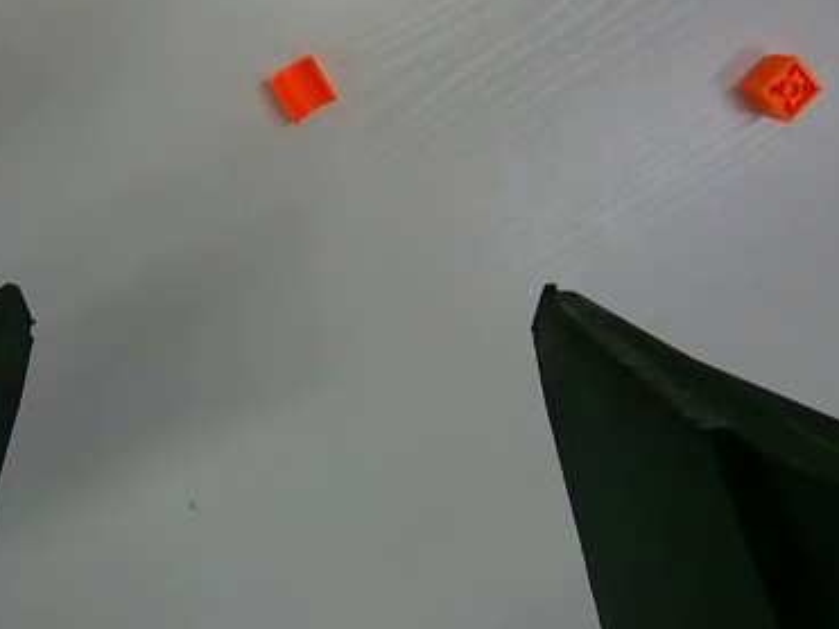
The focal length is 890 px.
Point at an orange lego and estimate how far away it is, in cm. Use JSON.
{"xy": [779, 87], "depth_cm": 29.0}
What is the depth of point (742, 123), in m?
0.303
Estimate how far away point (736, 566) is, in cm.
8.0
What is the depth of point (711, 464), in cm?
8.5
